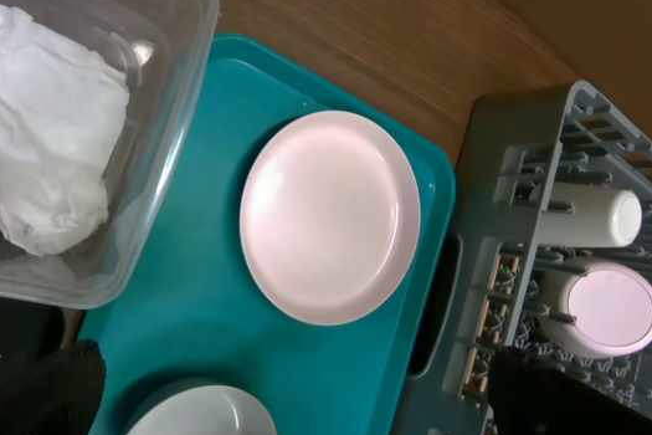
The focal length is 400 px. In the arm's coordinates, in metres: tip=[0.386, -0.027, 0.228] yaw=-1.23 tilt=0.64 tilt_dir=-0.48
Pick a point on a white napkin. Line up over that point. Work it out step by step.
White napkin: at (11, 131)
Going straight down, the gripper lands at: (147, 250)
Error right in the picture ~ -0.080 m
Error up in the picture ~ 0.077 m
Picture right, in the arm's axes = (cos(yaw), sin(yaw)) = (cos(-1.23), sin(-1.23)) = (0.334, -0.942)
Picture up, in the arm's axes = (-sin(yaw), cos(yaw)) = (0.942, 0.334)
Move = error right * picture right + error up * picture up = -0.080 * (0.334, -0.942) + 0.077 * (0.942, 0.334) = (0.046, 0.101) m
Target = tip + move = (0.386, -0.027) + (0.046, 0.101) = (0.432, 0.074) m
Length of the move = sqrt(0.046**2 + 0.101**2) = 0.111 m
Lined up before moving (within 0.02 m)? 0.111 >= 0.02, so no
